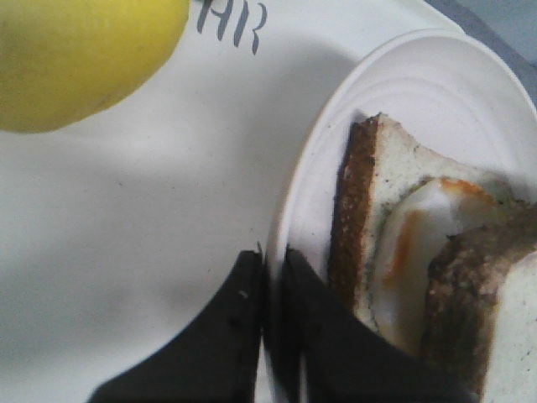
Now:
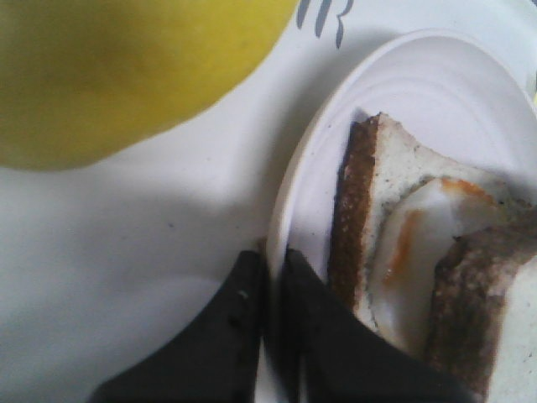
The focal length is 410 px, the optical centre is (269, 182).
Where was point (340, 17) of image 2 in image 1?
[255, 30]
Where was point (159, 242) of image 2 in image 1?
[107, 197]
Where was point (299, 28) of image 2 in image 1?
[220, 39]
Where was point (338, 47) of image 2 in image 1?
[254, 53]
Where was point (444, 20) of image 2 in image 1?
[353, 29]
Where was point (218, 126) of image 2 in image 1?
[152, 114]
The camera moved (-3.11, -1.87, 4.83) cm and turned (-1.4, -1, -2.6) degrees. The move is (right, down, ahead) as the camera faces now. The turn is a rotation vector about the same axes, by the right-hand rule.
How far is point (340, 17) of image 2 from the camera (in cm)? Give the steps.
Same point in image 1: (255, 30)
Lens distortion: small
Corrected for the turn = (255, 30) rotated by (1.4, 1, 2.6) degrees = (269, 18)
Disparity in x = 269 - 340 = -71 px
Pixels from centre = 269 - 269 = 0 px
Depth = (focal length · move right - pixels from centre · move ahead) / disparity = (410 · (-3.11) - 0 · 4.83) / (-71) = (-1275.1 - 0) / (-71) = -1275.1 / (-71) = 18.0 cm
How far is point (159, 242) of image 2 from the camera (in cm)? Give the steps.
Same point in image 1: (107, 197)
Lens distortion: small
Corrected for the turn = (107, 197) rotated by (1.4, 1, 2.6) degrees = (115, 180)
Disparity in y = 180 - 242 = -62 px
Pixels from centre = 180 - 182 = -2 px
Depth = (focal length · move down - pixels from centre · move ahead) / disparity = (410 · (-1.87) - (-2) · 4.83) / (-62) = (-766.7 - (-9.66)) / (-62) = -757.04 / (-62) = 12.2 cm
